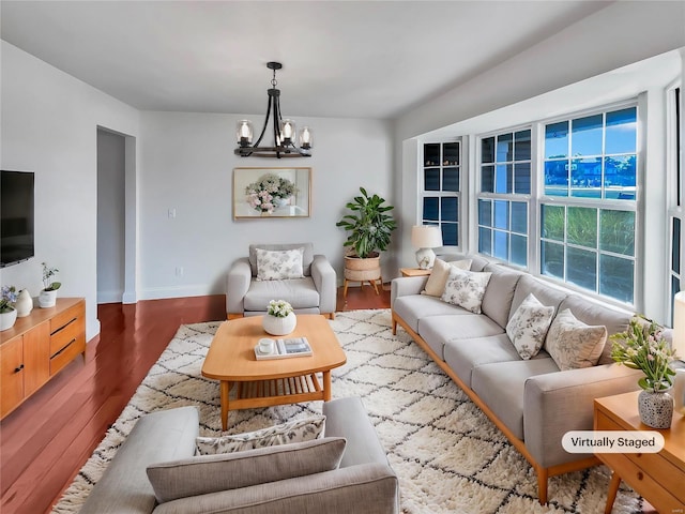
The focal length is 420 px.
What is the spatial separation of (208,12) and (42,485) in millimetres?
2628

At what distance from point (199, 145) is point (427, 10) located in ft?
13.0

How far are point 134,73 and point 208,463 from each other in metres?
3.60

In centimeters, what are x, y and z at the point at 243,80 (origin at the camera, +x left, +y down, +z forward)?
(91, -162, 391)

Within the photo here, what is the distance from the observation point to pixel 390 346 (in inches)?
153

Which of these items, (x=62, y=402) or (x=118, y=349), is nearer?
(x=62, y=402)

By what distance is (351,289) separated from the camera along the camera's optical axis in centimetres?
616

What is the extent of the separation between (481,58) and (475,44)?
1.10 feet

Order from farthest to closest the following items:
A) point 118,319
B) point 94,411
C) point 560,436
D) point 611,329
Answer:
1. point 118,319
2. point 94,411
3. point 611,329
4. point 560,436

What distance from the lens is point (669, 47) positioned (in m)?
1.97

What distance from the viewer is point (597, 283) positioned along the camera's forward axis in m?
3.31

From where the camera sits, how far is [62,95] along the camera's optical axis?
3588 mm

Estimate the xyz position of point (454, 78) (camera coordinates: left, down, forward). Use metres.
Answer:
(-1.01, -1.61, 3.83)

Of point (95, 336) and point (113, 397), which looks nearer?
point (113, 397)

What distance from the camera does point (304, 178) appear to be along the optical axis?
5.87 metres

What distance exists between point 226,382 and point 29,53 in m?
2.81

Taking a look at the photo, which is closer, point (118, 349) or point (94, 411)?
point (94, 411)

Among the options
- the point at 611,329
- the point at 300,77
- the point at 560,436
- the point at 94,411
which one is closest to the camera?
the point at 560,436

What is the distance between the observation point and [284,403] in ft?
8.55

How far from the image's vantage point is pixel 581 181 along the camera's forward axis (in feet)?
11.3

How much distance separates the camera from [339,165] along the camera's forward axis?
19.7 ft

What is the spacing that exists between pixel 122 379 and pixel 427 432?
230cm

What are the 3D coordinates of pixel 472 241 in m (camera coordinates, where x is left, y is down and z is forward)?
(-1.61, -0.19, 5.27)
